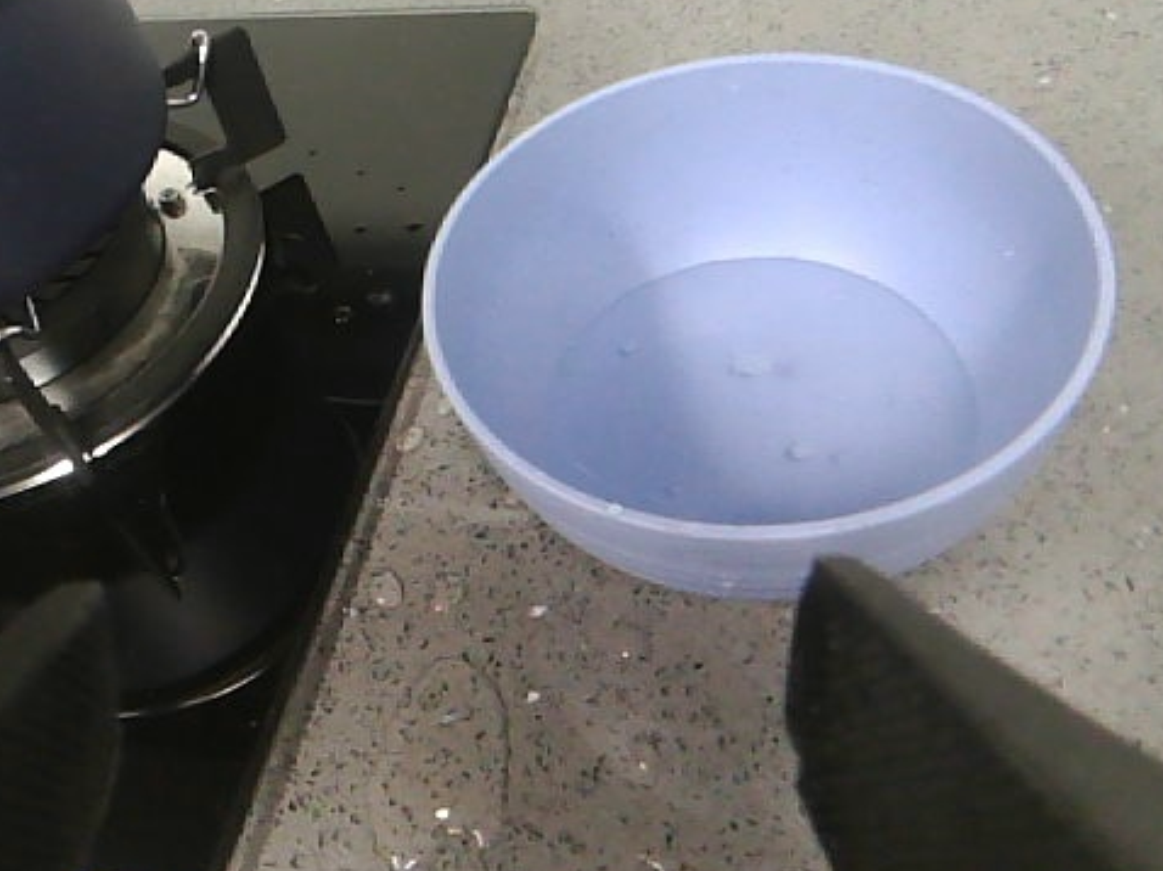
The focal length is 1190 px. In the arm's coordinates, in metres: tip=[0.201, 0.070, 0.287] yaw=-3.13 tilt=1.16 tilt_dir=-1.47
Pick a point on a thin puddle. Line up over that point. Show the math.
Thin puddle: pixel (779, 371)
Where the gripper would land: below the picture
Gap right in the picture ~ 0.058 m
Gap up in the picture ~ 0.157 m
Picture right, in the arm's axes = (cos(yaw), sin(yaw)) = (cos(-3.13), sin(-3.13)) = (-1.000, -0.012)
Picture up, in the arm's axes = (-sin(yaw), cos(yaw)) = (0.012, -1.000)
Move = gap right * picture right + gap up * picture up = 0.058 * (-1.000, -0.012) + 0.157 * (0.012, -1.000) = (-0.056, -0.158) m
New position = tip + move = (0.201, 0.070) + (-0.056, -0.158) = (0.145, -0.088) m
Length of the move = sqrt((-0.056)**2 + (-0.158)**2) = 0.168 m
Lined up to begin with (within 0.02 m)? 0.168 >= 0.02, so no
